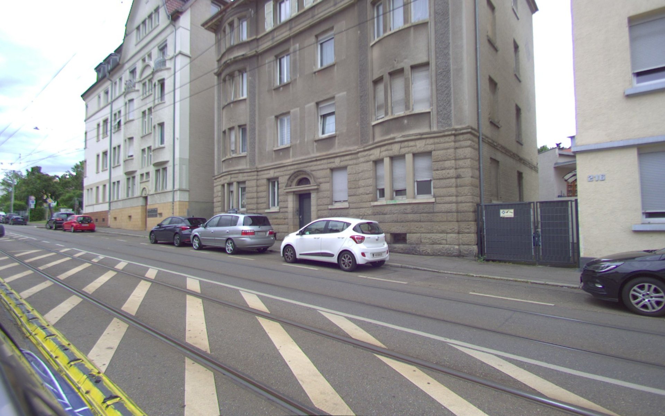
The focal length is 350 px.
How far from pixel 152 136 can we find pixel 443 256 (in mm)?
25138

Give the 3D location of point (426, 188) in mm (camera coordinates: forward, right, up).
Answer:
(18345, 5254, 968)

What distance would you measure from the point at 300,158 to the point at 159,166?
1491 centimetres

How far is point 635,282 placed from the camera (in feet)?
18.0

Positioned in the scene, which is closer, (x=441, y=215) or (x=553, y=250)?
(x=553, y=250)

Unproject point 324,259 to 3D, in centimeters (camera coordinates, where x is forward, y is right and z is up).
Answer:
(1017, -10, -152)

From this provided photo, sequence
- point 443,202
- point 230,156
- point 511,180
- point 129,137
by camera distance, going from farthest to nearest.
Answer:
point 129,137 > point 230,156 > point 511,180 > point 443,202

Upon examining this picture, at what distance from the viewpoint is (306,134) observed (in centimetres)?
1691

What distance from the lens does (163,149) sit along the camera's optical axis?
1014 inches

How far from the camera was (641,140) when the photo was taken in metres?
8.39

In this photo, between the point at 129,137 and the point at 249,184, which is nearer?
the point at 249,184

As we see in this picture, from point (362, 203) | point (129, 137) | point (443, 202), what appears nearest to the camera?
point (443, 202)

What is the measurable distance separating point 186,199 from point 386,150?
17103 mm

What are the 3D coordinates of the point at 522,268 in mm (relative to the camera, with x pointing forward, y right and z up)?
(9743, 5490, -1695)

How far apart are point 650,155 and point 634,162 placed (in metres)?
0.45

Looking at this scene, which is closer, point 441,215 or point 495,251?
point 495,251

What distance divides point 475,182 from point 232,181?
1335 centimetres

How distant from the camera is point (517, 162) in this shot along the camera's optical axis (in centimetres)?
1672

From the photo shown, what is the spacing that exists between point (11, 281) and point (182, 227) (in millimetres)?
8783

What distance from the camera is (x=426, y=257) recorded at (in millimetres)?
11964

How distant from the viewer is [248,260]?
11.9m

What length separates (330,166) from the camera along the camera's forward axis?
51.6 feet

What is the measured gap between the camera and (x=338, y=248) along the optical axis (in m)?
9.78
